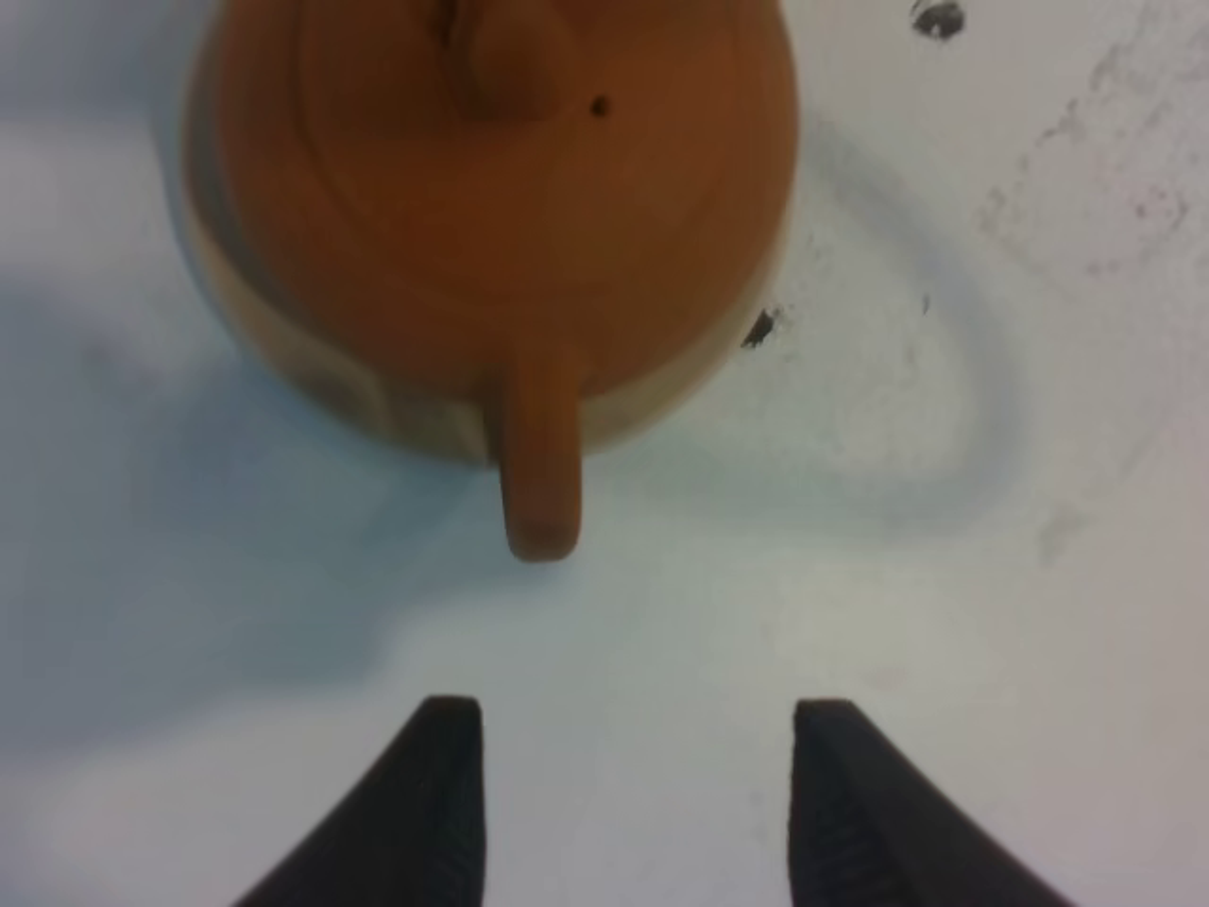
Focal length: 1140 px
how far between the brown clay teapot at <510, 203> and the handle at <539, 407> 2.8 cm.
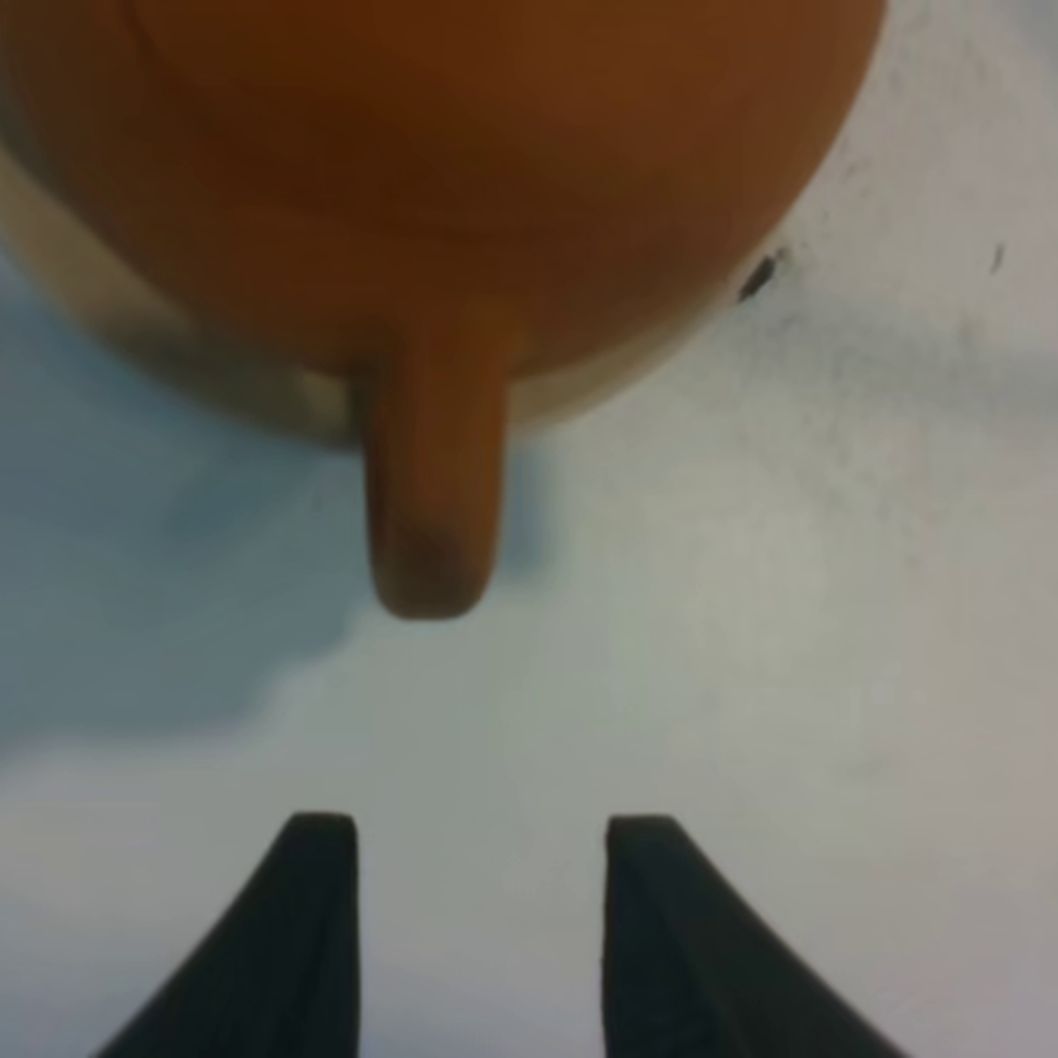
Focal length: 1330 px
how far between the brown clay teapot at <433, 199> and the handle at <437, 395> 1.8 cm.
